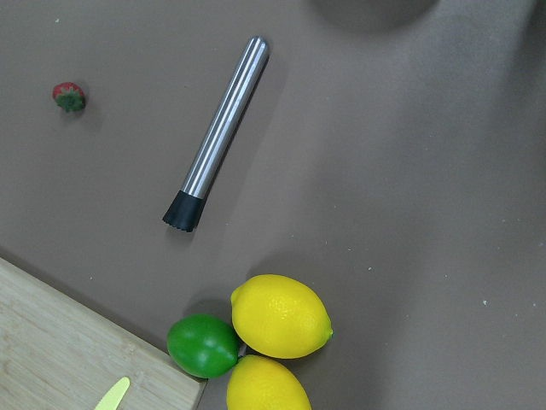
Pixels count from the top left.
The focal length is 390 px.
nearer to lens (pixel (368, 388) / pixel (154, 308)): pixel (368, 388)
distance from camera to pixel (523, 28): 34.5 cm
pixel (477, 51) distance from viewpoint: 35.3 cm
distance camera to pixel (233, 295): 35.1 cm
distance from camera to pixel (392, 392): 34.6 cm
pixel (519, 266) depth (from camera): 32.9 cm
